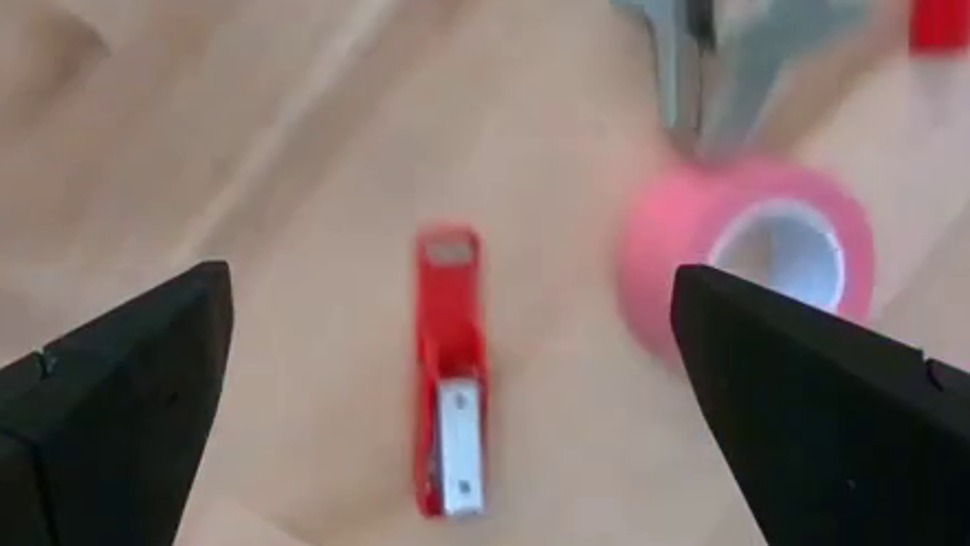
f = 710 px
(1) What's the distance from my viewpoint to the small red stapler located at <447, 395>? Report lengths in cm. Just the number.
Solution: 17.8
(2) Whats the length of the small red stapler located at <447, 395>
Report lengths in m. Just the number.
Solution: 0.074
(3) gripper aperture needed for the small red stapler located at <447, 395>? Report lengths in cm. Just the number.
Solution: 1.8
